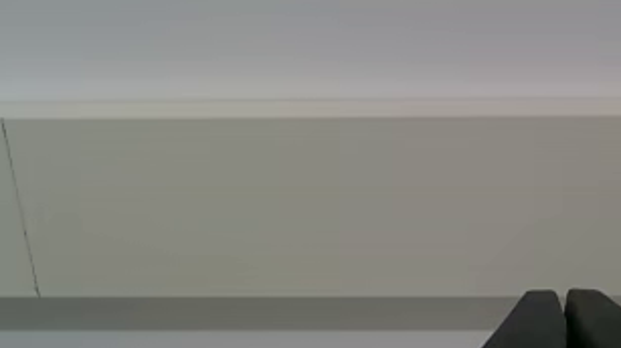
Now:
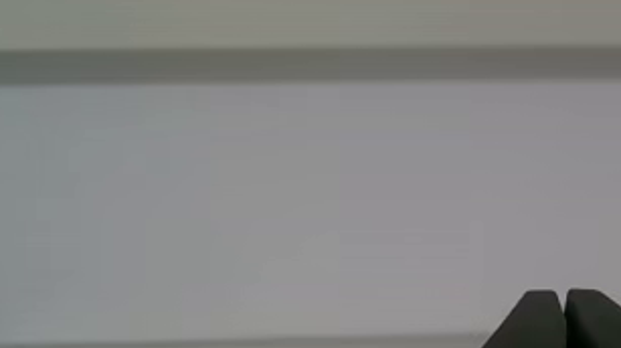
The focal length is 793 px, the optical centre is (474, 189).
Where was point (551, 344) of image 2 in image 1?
on the gripper
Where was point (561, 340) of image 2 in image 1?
on the gripper
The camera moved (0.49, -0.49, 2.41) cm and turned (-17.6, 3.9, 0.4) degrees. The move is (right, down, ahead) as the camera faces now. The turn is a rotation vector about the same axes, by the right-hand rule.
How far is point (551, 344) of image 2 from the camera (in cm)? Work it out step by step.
Same point in image 1: it moves with the camera, so can't triangulate
Estimated depth ≈ 8.4 cm
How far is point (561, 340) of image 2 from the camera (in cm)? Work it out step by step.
Same point in image 1: it moves with the camera, so can't triangulate
Estimated depth ≈ 8.6 cm
